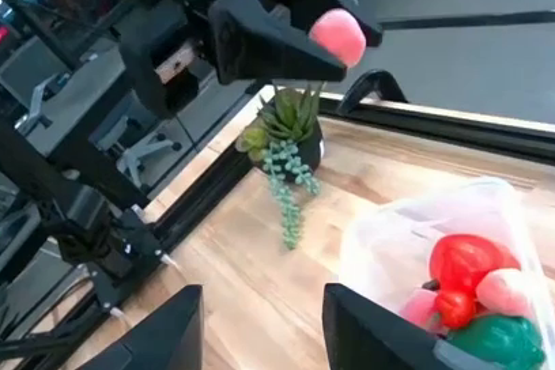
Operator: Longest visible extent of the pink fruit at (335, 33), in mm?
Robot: The overall length of the pink fruit at (335, 33) works out to 33 millimetres.
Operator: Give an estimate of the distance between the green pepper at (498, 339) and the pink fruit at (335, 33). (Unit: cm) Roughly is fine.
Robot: A string stretched from the green pepper at (498, 339) to the pink fruit at (335, 33) would measure 21 centimetres.
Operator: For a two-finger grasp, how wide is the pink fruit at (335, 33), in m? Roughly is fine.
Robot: The pink fruit at (335, 33) measures 0.02 metres across.
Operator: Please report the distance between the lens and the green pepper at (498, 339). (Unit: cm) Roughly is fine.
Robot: The green pepper at (498, 339) has a depth from the camera of 27 centimetres.
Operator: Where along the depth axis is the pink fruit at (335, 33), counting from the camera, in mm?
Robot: Relative to the camera, the pink fruit at (335, 33) sits at a depth of 250 millimetres.
